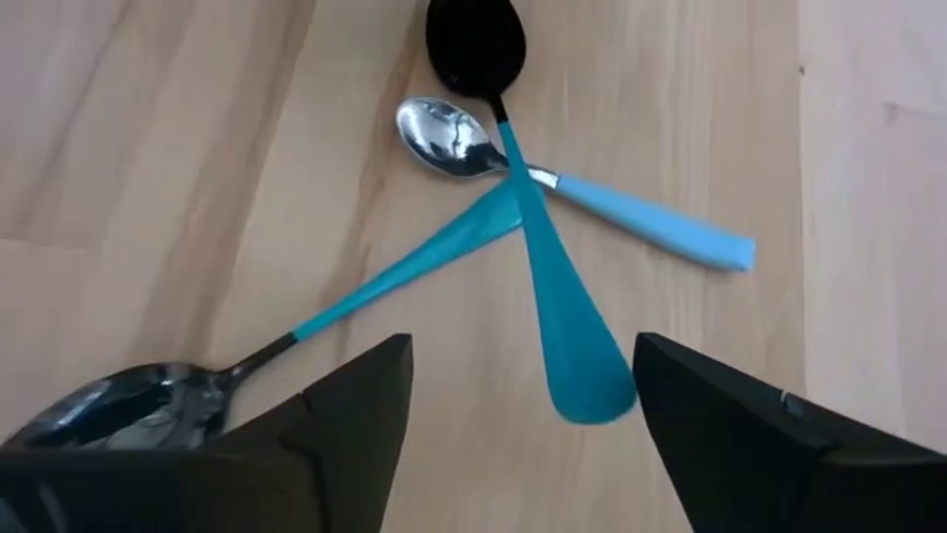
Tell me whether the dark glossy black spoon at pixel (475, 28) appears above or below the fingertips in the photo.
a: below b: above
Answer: b: above
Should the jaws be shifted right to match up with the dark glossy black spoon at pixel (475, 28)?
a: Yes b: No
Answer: b: No
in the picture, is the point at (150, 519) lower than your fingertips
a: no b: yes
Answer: b: yes
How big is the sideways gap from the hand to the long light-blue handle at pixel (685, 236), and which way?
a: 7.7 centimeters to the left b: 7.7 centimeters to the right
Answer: b: 7.7 centimeters to the right
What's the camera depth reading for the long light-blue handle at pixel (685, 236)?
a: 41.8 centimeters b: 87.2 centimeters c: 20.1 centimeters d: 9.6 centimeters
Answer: c: 20.1 centimeters
